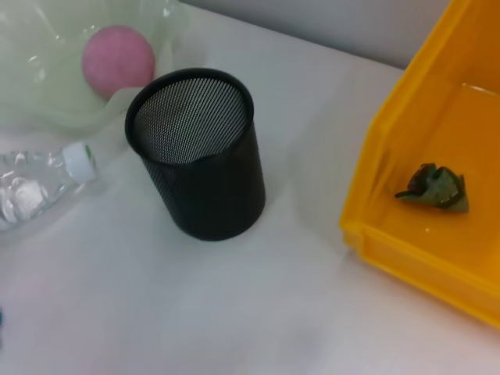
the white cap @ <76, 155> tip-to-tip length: 3.2 centimeters
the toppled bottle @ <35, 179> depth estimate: 36.6 centimeters
